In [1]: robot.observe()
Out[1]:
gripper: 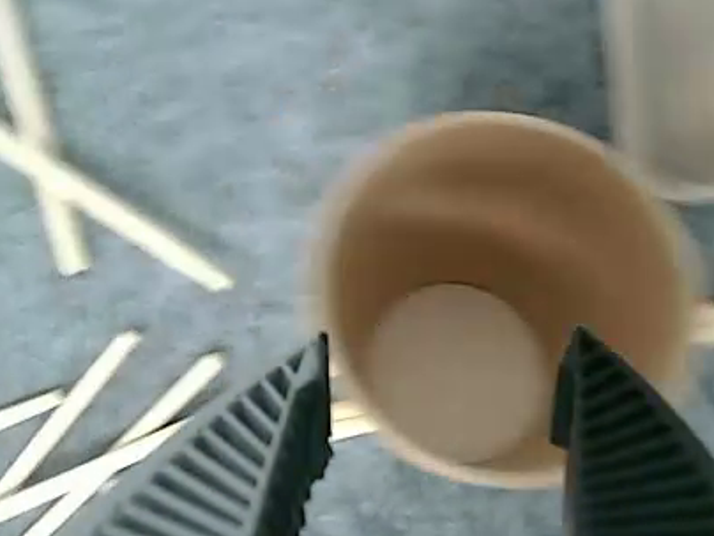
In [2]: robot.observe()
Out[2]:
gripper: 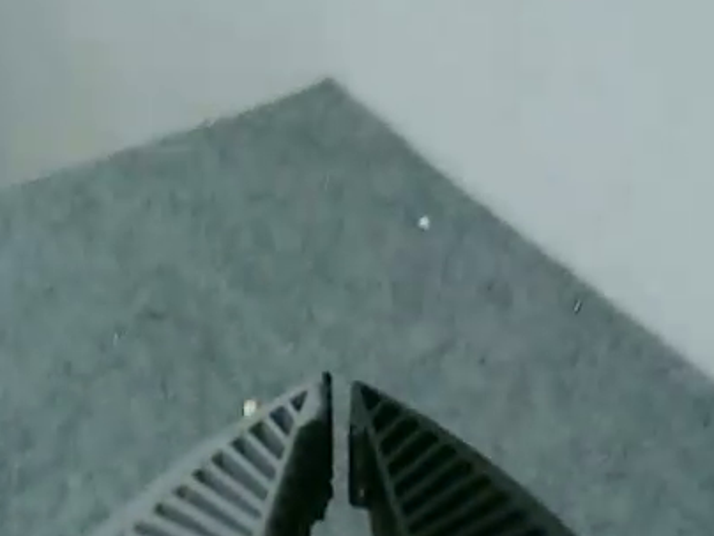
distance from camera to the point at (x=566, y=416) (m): 0.379
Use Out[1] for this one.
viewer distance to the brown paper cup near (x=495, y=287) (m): 0.227
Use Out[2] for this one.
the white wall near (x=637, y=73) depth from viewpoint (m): 0.380
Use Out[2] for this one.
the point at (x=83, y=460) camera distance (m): 0.320
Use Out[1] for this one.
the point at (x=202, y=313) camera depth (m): 0.243
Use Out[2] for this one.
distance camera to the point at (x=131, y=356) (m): 0.358
